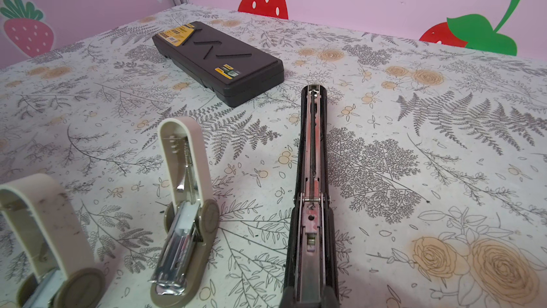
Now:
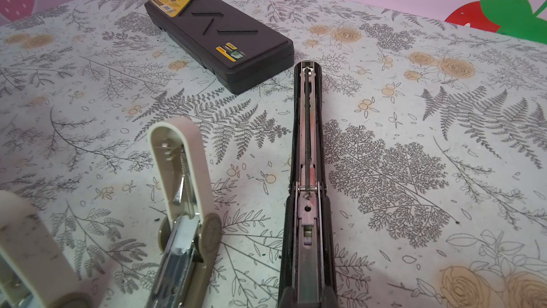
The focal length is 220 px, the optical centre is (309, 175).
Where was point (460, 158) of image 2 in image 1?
[430, 150]
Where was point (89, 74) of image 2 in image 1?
[102, 97]
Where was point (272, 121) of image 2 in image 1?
[265, 127]
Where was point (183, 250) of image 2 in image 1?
[185, 230]
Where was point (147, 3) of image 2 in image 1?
[154, 36]
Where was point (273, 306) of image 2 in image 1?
[265, 277]
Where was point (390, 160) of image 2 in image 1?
[369, 154]
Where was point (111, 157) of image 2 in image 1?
[122, 163]
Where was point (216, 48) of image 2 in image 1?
[215, 69]
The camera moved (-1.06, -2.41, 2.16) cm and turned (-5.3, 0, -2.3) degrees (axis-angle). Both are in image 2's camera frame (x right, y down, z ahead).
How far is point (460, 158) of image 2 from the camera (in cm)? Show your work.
Same point in image 1: (430, 150)
Lens distortion: small
With the camera's turn undone = (430, 150) rotated by (5.3, 0, 2.3) degrees = (433, 134)
Disparity in x = 433 - 460 = -27 px
Pixels from centre = 433 - 309 = 124 px
Depth = (focal length · move right - pixels from centre · move ahead) / disparity = (220 · (-1.06) - 124 · 2.16) / (-27) = (-233.2 - 267.84) / (-27) = -501.04 / (-27) = 18.6 cm
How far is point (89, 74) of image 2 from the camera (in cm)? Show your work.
Same point in image 1: (102, 97)
Lens distortion: small, but non-square pixels can throw off triangulation
Estimated depth ≈ 26.8 cm
